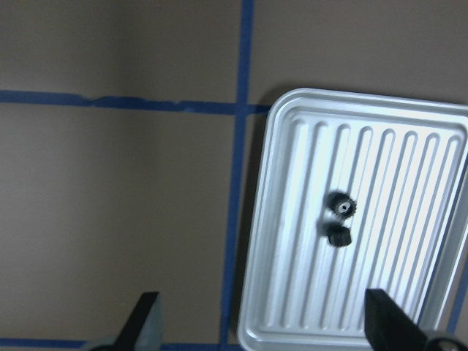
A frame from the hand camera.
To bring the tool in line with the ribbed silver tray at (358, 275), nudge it right.
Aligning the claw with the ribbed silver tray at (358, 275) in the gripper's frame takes 4.3 inches to the right and 2.2 inches down.
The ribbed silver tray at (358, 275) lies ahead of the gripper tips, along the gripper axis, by 6.7 inches.
